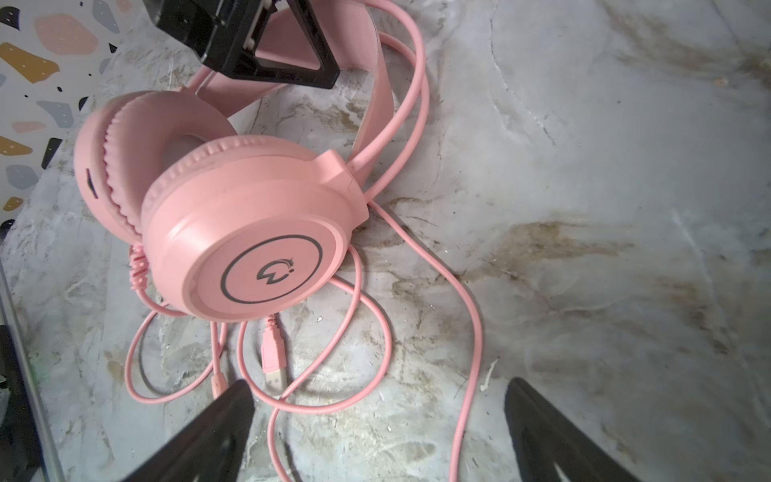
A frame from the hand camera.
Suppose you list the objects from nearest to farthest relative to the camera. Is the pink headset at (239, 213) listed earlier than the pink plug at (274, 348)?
Yes
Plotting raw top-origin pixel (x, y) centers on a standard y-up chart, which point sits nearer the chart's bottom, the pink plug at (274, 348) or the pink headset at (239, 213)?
The pink headset
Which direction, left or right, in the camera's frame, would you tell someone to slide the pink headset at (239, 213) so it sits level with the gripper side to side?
Right
